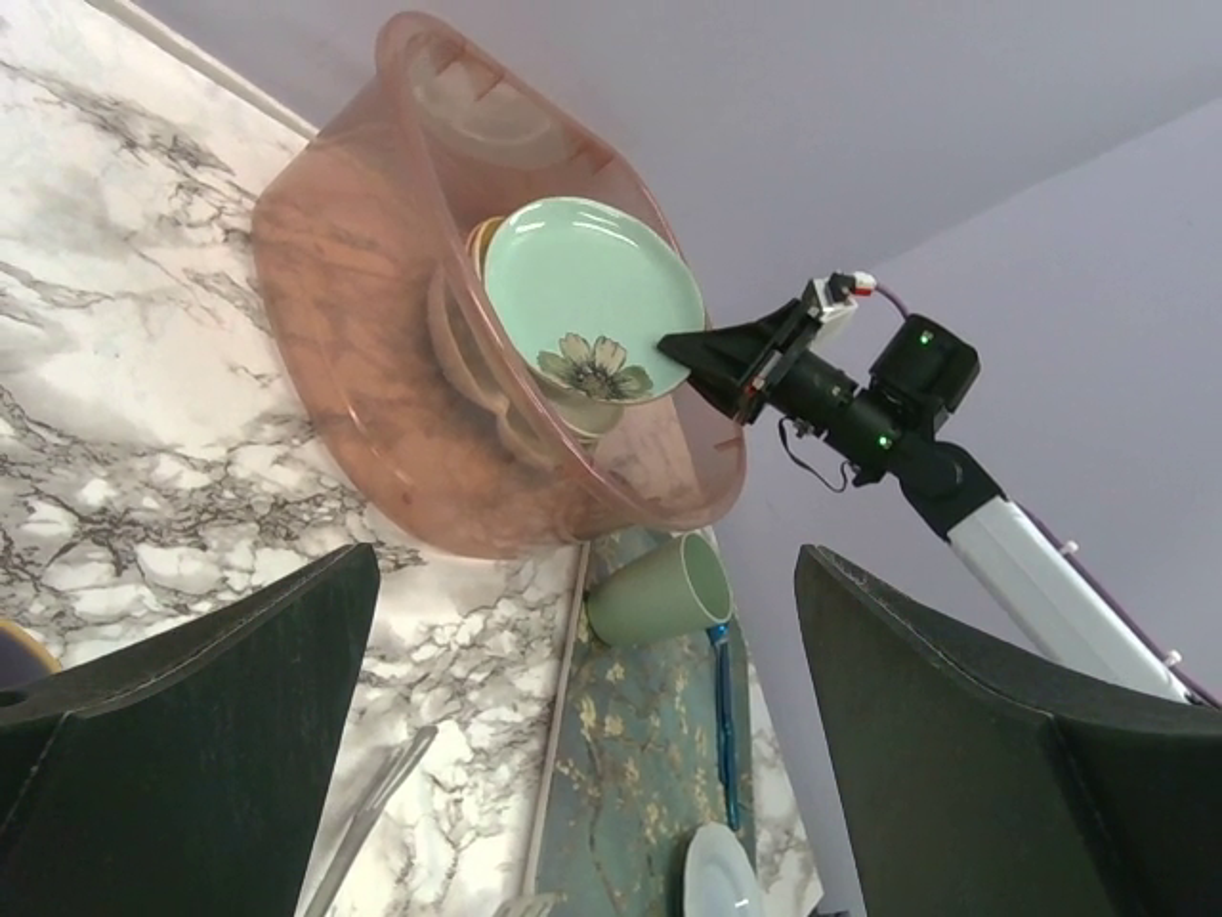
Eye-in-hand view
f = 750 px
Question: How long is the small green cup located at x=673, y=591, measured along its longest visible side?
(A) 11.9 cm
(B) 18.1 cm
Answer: (A)

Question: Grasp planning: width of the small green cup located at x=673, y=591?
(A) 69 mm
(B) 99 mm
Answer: (A)

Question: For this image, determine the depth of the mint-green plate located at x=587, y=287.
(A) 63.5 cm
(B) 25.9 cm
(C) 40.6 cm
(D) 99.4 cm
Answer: (A)

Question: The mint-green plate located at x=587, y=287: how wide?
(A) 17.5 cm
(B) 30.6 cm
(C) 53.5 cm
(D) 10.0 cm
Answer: (A)

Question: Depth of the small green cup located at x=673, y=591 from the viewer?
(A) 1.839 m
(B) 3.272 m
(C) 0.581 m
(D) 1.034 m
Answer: (C)

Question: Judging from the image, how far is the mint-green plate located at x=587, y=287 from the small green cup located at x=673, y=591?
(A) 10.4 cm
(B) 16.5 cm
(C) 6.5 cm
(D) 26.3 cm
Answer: (D)

